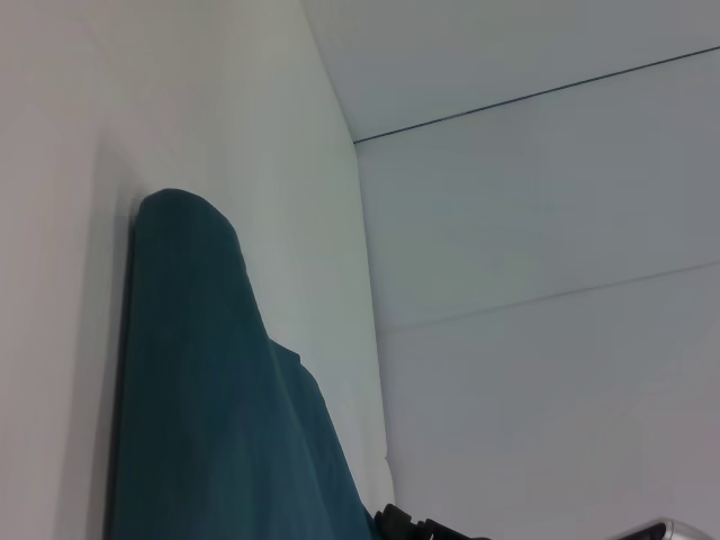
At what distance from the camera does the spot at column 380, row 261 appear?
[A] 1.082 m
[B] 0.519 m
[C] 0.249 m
A
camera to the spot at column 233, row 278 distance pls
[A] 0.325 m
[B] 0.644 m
A
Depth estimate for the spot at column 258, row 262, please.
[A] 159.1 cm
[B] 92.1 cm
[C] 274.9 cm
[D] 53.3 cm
D
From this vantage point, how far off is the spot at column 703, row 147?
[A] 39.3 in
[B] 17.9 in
A
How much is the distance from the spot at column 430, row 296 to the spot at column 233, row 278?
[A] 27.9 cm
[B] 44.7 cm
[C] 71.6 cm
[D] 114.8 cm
C
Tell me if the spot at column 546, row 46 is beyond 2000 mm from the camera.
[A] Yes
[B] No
B
